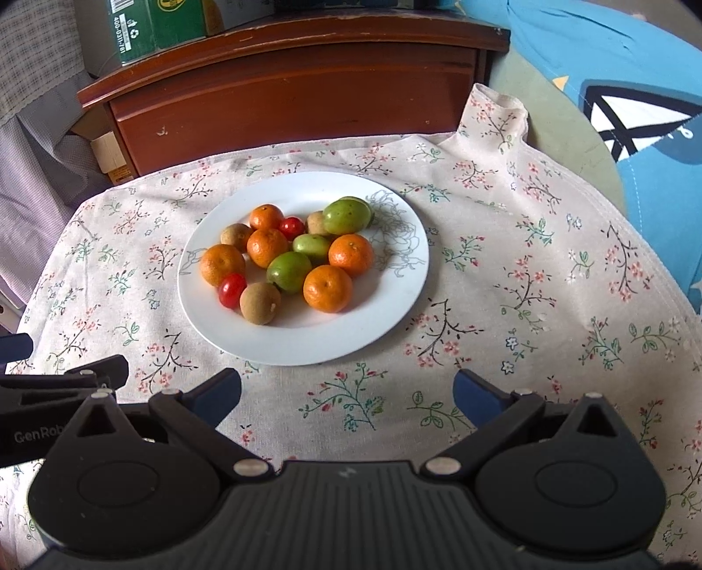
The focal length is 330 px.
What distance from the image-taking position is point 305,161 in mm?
335

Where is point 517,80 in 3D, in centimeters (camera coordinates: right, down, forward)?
(17.6, -22.2, 24.9)

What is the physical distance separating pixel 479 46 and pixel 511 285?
0.254 meters

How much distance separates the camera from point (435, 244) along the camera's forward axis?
26.7 centimetres

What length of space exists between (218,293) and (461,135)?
12.72 inches

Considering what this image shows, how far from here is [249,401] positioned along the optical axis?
0.194m

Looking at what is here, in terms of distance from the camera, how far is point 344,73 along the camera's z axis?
0.286m

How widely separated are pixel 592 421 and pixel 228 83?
0.387 metres

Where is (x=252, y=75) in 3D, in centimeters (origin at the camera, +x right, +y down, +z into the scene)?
(-9.8, -23.0, 27.5)

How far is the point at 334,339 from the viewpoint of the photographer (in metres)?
0.209

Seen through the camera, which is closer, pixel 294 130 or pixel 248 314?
pixel 248 314

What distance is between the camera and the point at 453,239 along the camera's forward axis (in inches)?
10.71

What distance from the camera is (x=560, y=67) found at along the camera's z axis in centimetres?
17.8

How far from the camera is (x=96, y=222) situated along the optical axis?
1.063 feet

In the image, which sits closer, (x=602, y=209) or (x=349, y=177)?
(x=602, y=209)

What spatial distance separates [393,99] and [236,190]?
0.202m

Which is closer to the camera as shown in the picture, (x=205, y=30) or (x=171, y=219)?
(x=205, y=30)

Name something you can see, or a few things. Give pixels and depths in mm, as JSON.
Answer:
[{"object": "white plate", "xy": [386, 316], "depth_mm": 216}, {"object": "brown wooden cabinet", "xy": [285, 96], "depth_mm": 303}, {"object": "floral tablecloth", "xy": [526, 285], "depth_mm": 240}]
